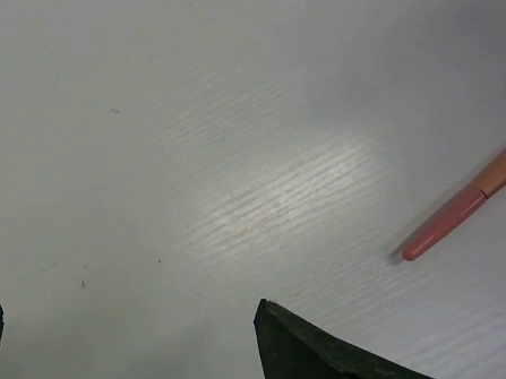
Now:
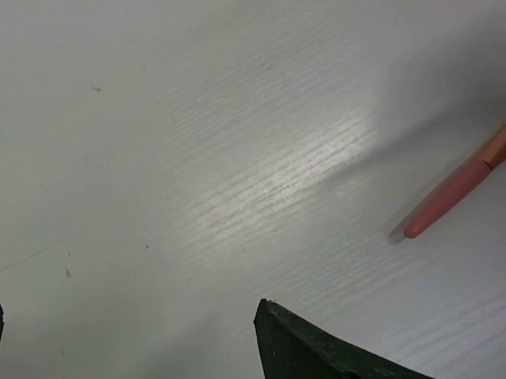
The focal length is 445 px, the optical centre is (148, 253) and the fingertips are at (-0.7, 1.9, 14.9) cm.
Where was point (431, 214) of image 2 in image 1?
[429, 238]
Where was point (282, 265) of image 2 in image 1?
[287, 282]
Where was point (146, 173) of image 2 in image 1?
[159, 192]
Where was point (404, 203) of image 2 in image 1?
[404, 227]
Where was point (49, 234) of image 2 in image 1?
[63, 246]
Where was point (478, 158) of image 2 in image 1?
[474, 187]
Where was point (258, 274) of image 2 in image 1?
[264, 290]
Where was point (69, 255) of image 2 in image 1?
[85, 267]
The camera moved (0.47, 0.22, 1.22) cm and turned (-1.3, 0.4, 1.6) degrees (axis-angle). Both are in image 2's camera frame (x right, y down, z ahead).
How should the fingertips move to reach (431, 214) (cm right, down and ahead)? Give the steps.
In image 1: (429, 238)
Lens distortion: small
Without the rotation = (429, 238) rotated by (1.3, -0.4, -1.6) degrees = (424, 220)
Disparity in x = 424 - 431 = -7 px, too small to triangulate
Estimated depth ≈ 20.5 cm
Right of the camera ≈ 13.2 cm
Down from the camera ≈ -1.8 cm
Offset = (right, down, depth) - fingertips = (13.2, -1.8, 20.5) - (-0.7, 1.9, 14.9) = (13.9, -3.7, 5.6) cm
Between the fingers? no
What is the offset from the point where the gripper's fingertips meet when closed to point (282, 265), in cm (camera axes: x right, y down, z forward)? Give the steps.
In image 1: (287, 282)
Lens distortion: small
Without the rotation = (287, 282) rotated by (1.3, -0.4, -1.6) degrees = (284, 268)
Disparity in y = 268 - 265 = 3 px, too small to triangulate
Estimated depth ≈ 21.5 cm
Right of the camera = (x - centre x) × depth / focal length = (282 - 148) × 21.5 / 445 = 6.5 cm
Down from the camera = (y - centre y) × depth / focal length = (265 - 253) × 21.5 / 445 = 0.6 cm
Offset = (right, down, depth) - fingertips = (6.5, 0.6, 21.5) - (-0.7, 1.9, 14.9) = (7.2, -1.3, 6.6) cm
Between the fingers? no
